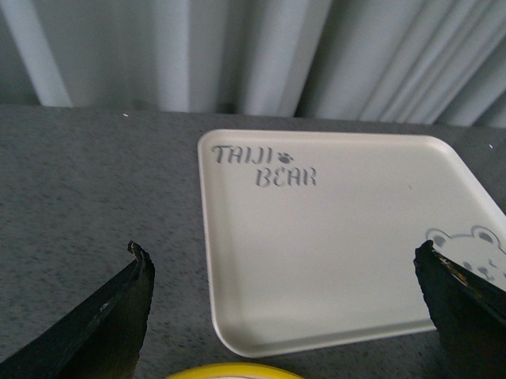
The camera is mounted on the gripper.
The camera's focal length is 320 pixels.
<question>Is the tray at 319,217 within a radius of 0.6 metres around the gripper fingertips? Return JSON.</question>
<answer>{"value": true}</answer>
